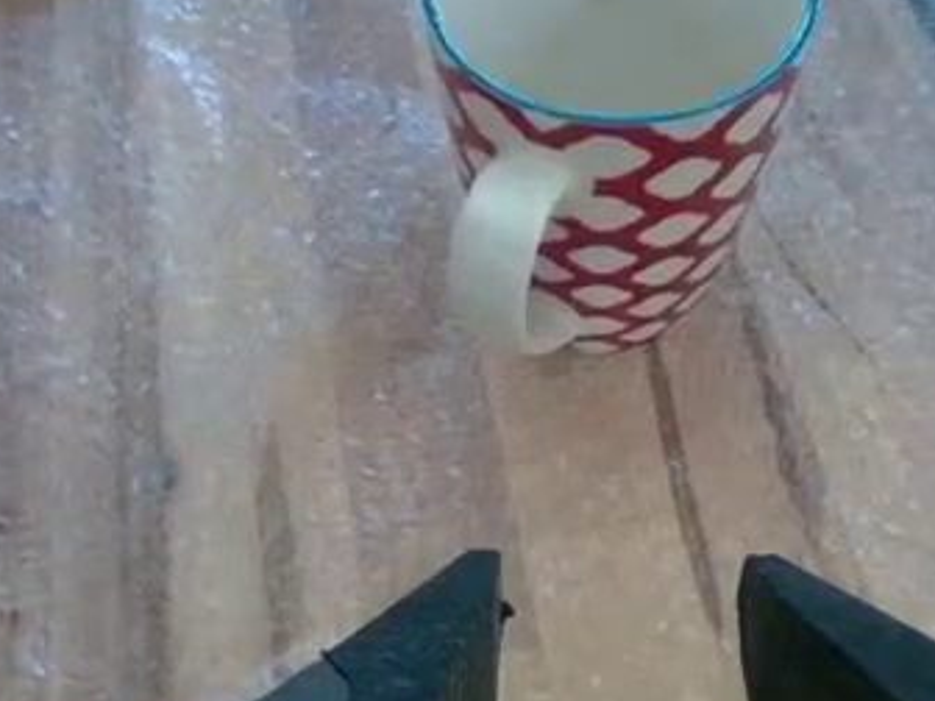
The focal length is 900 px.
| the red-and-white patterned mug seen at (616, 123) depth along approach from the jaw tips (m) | 0.091 |
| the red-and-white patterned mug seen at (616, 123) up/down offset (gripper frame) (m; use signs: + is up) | 0.053 |
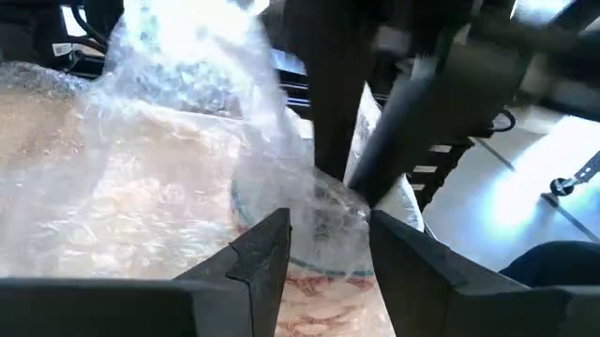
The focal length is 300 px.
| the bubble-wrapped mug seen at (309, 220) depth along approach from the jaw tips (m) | 0.007 |
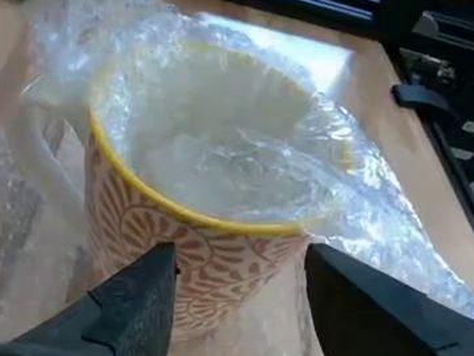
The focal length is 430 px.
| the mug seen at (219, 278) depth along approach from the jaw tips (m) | 0.026 |
